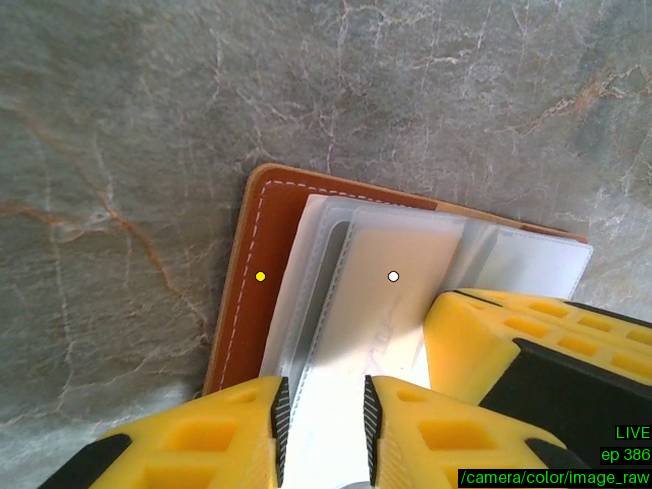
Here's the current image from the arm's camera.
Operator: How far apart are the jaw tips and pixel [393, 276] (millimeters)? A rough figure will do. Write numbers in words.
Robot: thirty-nine millimetres
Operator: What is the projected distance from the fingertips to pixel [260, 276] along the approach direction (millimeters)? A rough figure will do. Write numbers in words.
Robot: twelve millimetres
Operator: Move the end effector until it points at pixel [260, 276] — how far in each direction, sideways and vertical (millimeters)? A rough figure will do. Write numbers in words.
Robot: left sixteen millimetres, then up twenty-four millimetres
